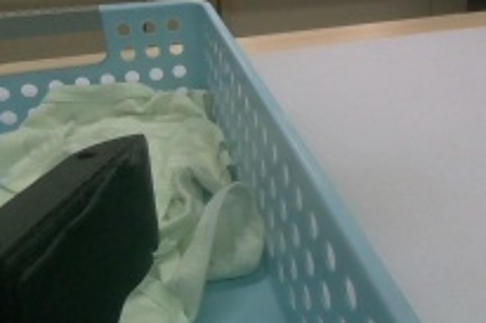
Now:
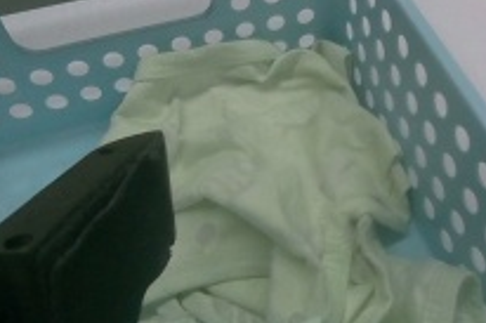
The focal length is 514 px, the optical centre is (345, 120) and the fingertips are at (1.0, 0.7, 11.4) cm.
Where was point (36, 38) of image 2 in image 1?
out of view
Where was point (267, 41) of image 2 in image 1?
[149, 87]
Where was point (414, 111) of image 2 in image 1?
[241, 128]
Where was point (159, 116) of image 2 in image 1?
[55, 129]
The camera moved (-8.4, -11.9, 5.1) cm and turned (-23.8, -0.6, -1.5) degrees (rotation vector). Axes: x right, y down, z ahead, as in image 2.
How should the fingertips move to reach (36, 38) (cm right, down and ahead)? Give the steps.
Same point in image 1: out of view, so can't triangulate
Depth ≈ 21.4 cm
Right of the camera ≈ -13.0 cm
Down from the camera ≈ -3.5 cm
Offset = (right, down, depth) - fingertips = (-13.0, -3.5, 21.4) - (1.0, 0.7, 11.4) = (-14.0, -4.2, 10.0) cm
Would closing now pinch that exact spot? no
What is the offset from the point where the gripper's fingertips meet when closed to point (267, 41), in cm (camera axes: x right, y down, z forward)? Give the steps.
Same point in image 1: (149, 87)
Lens distortion: small
With the camera's turn undone = (149, 87) rotated by (23.8, 0.6, 1.5) degrees = (135, -153)
Disparity in y = -153 - 41 = -194 px
Pixels from centre = -153 - 120 = -273 px
Depth = (focal length × move down - pixels from centre × move ahead) / disparity = (514 × (-11.9) - (-273) × 5.1) / (-194) = (-6116.6 - (-1392.3)) / (-194) = -4724.3 / (-194) = 24.4 cm
Right of the camera = (x - centre x) × depth / focal length = (267 - 345) × 24.4 / 514 = -3.7 cm
Down from the camera = (y - centre y) × depth / focal length = (41 - 120) × 24.4 / 514 = -3.8 cm
Offset = (right, down, depth) - fingertips = (-3.7, -3.8, 24.4) - (1.0, 0.7, 11.4) = (-4.7, -4.5, 13.0) cm
Would closing now pinch that exact spot? no
